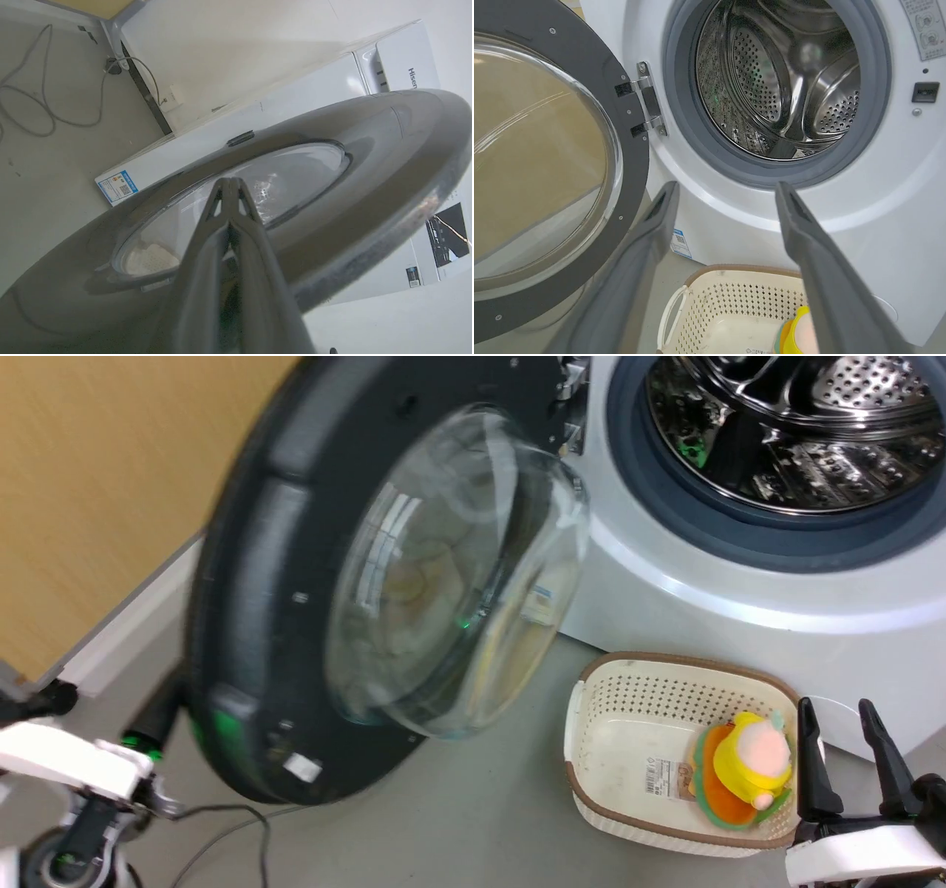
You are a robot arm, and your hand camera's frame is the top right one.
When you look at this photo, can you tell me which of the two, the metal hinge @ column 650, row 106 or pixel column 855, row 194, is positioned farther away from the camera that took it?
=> The metal hinge @ column 650, row 106 is further.
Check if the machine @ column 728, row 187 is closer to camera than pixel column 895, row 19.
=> no
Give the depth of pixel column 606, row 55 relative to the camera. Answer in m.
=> It's 0.378 m away.
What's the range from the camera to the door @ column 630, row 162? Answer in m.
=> Approximately 0.454 m.
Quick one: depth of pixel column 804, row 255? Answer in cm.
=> It's roughly 7.7 cm from the lens.
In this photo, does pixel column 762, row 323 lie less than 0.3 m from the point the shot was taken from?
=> no
